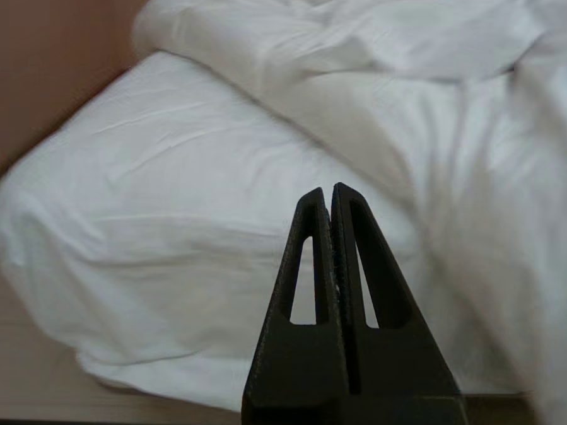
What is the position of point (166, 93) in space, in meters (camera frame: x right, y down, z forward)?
(-0.194, -0.199, 0.691)

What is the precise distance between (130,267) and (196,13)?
1.904ft

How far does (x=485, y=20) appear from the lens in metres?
0.471

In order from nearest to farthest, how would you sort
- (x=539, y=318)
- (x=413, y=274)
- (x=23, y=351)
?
(x=539, y=318) → (x=413, y=274) → (x=23, y=351)

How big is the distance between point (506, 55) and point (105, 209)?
0.491m

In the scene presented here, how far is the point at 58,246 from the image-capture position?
469 millimetres

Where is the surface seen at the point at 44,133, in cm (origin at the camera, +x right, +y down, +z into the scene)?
(-102.6, -33.8, 178.3)

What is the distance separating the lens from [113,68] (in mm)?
2438

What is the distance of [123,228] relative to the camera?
46.5 centimetres

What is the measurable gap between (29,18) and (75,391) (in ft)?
5.014

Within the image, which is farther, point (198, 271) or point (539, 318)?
point (198, 271)

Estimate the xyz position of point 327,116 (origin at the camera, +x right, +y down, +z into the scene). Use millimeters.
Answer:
(54, -117, 502)

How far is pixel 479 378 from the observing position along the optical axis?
512mm

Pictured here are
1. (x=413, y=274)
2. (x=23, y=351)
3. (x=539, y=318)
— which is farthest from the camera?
(x=23, y=351)

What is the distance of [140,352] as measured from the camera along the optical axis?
526 millimetres

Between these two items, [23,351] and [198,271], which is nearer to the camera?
[198,271]

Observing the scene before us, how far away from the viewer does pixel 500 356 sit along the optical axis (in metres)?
0.492

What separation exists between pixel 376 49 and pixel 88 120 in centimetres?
41.1

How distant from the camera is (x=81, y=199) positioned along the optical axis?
0.473 metres

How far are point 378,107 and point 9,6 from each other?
5.581 feet

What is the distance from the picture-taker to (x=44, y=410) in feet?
2.684

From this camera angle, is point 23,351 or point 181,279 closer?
point 181,279

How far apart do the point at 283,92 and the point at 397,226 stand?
0.251 m
